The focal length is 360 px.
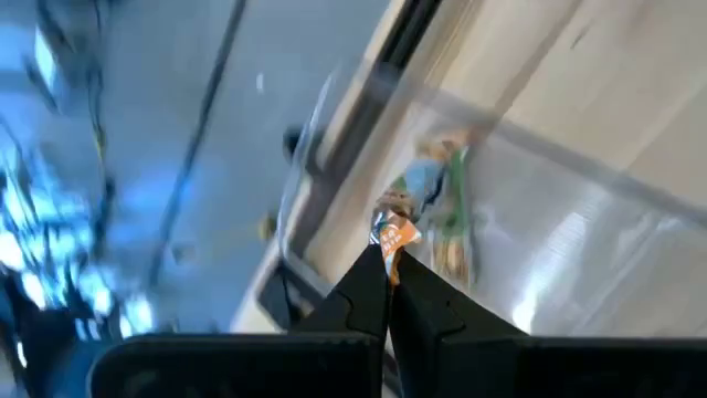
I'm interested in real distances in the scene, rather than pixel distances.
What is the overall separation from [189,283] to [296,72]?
139.1cm

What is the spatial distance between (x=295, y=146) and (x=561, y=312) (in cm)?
26.9

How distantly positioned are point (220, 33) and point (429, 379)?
200.8 centimetres

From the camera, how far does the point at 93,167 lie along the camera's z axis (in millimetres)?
2575

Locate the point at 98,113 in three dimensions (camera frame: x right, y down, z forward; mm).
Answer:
(-1789, -621, 2464)

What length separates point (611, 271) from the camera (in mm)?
249

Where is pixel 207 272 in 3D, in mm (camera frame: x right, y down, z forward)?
(-830, 390, 1990)

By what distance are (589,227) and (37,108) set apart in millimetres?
4004

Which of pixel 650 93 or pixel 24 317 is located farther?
pixel 24 317

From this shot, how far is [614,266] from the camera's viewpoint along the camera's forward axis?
248mm

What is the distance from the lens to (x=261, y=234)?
5.642ft

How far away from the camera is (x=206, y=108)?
1.859 m

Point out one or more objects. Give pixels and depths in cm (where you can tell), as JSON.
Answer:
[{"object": "wrapper", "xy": [394, 233]}, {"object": "bin", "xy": [574, 239], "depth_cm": 25.9}]

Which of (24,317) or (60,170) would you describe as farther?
(60,170)

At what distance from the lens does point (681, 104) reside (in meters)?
0.221

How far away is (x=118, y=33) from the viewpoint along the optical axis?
223.8 centimetres

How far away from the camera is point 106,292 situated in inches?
105.34
